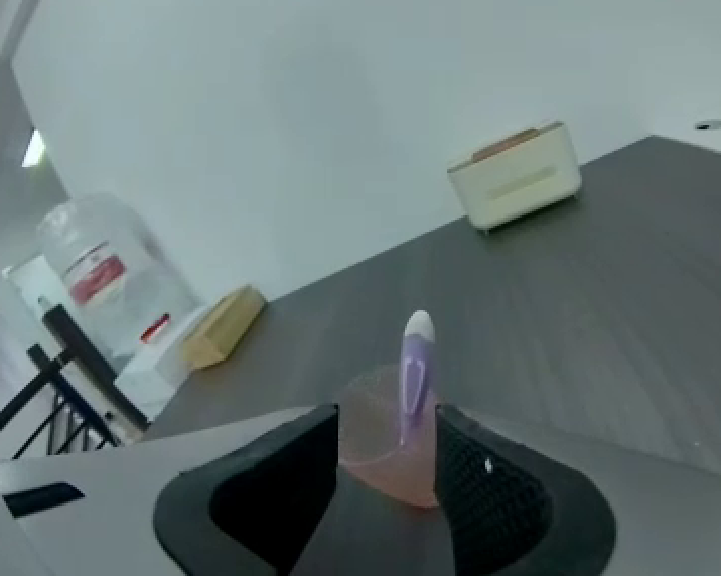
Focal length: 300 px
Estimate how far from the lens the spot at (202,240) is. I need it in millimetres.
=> 763 mm
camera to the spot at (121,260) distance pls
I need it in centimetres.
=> 66.3 cm
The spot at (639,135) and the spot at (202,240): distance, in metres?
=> 1.057 m
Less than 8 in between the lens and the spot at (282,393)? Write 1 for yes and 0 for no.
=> 0
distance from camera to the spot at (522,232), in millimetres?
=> 433 mm
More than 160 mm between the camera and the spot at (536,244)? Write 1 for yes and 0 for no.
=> 1
